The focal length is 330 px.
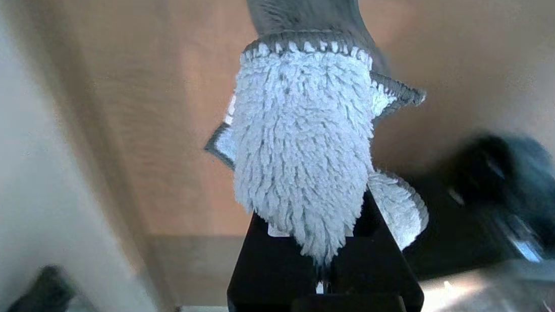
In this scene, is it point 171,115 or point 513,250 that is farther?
point 171,115

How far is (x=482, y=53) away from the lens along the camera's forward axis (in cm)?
41.7

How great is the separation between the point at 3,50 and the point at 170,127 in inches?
8.31

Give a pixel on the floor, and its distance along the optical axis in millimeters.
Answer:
(158,118), 479 millimeters

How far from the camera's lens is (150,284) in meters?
0.73

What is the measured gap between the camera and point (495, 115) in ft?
1.60

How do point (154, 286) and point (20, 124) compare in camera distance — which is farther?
point (154, 286)

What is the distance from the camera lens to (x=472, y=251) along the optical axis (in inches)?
13.16

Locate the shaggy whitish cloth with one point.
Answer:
(303,143)

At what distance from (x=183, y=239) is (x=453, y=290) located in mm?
526

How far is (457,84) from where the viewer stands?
0.45 m

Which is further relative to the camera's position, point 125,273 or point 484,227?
point 125,273

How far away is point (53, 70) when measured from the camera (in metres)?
0.38

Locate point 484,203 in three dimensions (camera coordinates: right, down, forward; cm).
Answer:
(26.4, 6.0, 41.6)

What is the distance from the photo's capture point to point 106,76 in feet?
1.40

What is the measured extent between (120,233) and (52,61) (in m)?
0.33

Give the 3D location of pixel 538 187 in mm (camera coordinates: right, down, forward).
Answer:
(314, 38, 392)

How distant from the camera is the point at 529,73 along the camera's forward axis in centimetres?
44.0

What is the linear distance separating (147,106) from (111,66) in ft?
0.23
